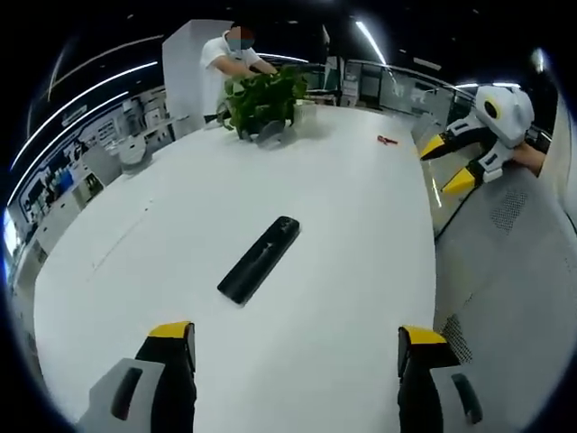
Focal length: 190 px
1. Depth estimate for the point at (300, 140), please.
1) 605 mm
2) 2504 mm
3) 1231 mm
1) 605 mm
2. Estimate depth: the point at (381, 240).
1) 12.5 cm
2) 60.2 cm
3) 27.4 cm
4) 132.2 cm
3) 27.4 cm
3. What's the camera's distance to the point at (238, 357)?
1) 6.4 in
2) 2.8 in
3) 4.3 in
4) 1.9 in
1) 6.4 in
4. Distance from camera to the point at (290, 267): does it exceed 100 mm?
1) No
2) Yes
2) Yes
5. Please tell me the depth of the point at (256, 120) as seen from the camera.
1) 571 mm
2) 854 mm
1) 571 mm
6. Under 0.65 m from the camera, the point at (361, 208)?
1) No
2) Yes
2) Yes
